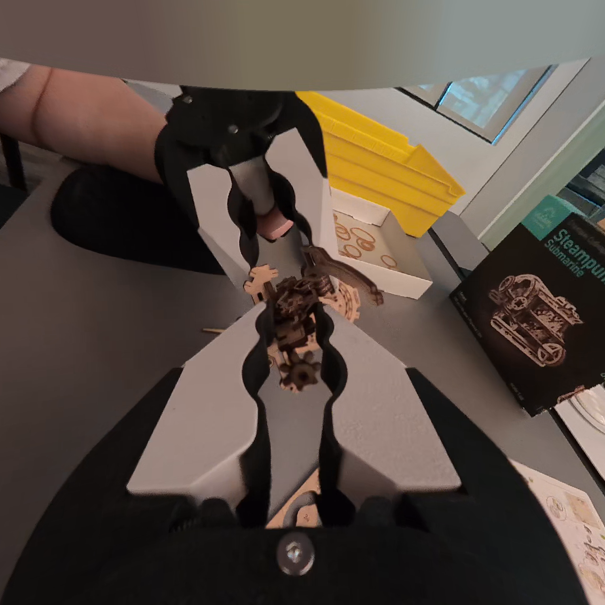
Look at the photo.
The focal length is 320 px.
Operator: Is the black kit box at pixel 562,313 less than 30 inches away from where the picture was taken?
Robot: yes
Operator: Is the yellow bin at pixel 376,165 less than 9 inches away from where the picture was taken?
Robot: no
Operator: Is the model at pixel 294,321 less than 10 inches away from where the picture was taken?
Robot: yes
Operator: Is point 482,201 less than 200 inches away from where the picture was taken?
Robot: yes
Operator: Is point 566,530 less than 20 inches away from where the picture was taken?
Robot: yes
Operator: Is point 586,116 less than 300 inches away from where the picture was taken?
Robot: yes
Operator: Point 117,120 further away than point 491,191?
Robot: no
